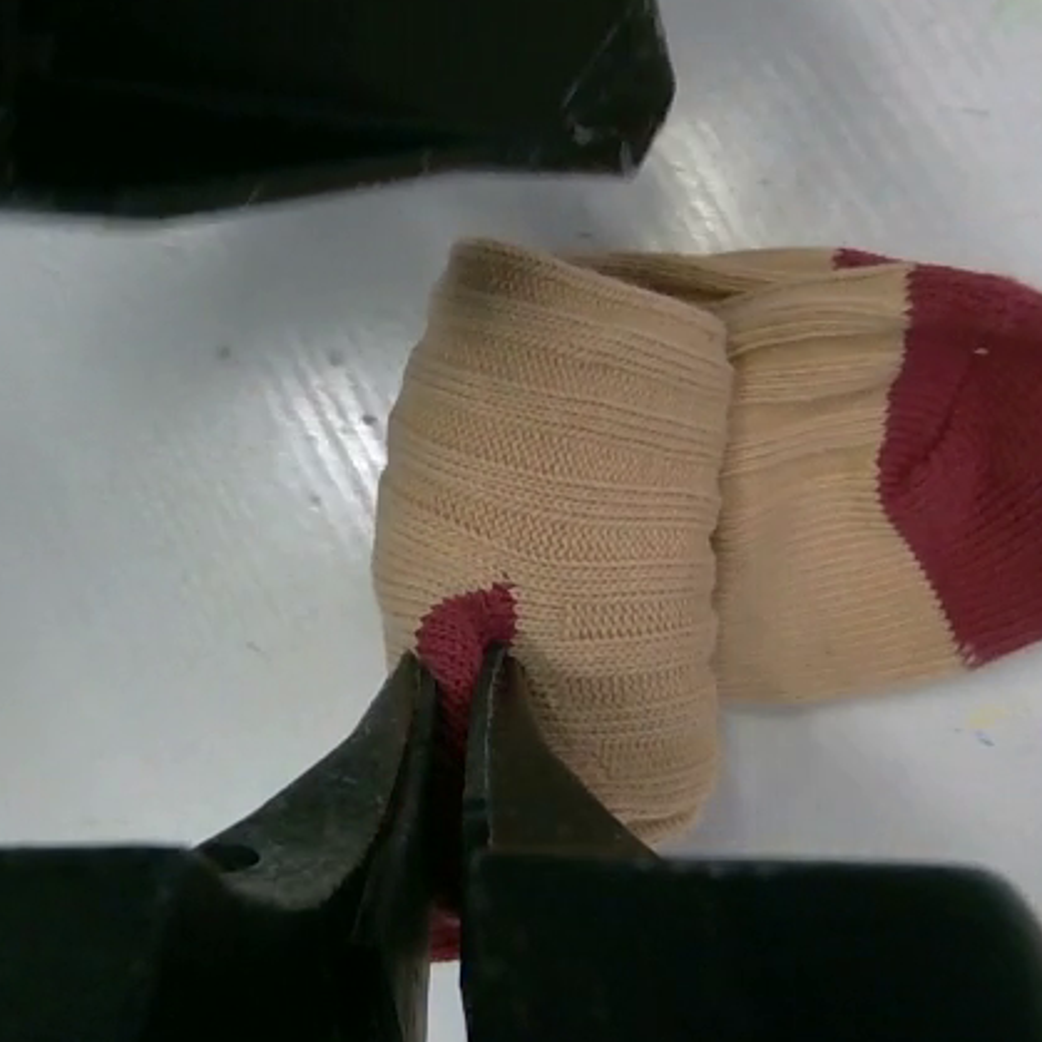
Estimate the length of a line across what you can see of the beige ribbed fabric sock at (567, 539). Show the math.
Actual size ~ 5.0 cm
Edges: (377, 532), (710, 545)
Apparent size = sqrt((710 - 377)**2 + (545 - 532)**2) = 333 px
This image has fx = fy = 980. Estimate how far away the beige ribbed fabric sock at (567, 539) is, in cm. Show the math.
Distance = focal length * actual size / apparent size = 980 * 5.0 / 333 = 14.7 cm
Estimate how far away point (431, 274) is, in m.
0.191
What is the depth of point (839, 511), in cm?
16.6
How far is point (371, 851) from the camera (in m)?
0.077
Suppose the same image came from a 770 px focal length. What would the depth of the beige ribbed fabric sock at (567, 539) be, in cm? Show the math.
Distance = focal length * actual size / apparent size = 770 * 5.0 / 333 = 11.6 cm
